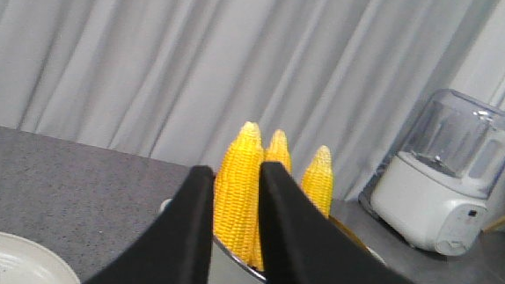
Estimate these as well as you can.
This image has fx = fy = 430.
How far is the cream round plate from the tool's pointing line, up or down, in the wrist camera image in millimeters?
I'd say 277 millimetres down.
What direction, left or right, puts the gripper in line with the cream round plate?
Should be left.
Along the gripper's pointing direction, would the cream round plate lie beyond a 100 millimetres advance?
yes
